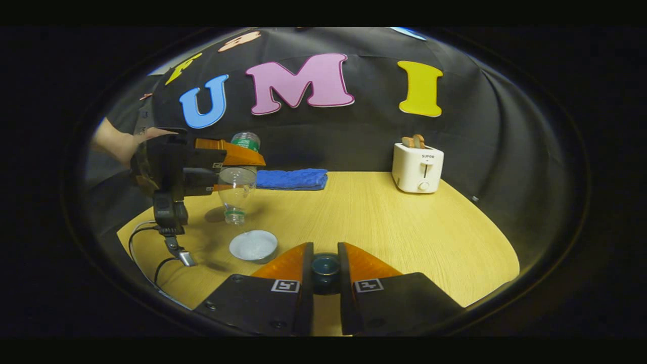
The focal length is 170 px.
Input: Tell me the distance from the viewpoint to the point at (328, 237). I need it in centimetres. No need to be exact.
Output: 31 cm
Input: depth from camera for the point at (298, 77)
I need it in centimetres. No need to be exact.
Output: 45 cm
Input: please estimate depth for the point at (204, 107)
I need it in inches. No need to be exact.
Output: 20 in
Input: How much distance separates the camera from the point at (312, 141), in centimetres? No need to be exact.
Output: 62 cm
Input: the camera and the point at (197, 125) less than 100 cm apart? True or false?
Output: true
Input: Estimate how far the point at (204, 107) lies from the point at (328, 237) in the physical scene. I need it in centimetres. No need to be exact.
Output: 81 cm
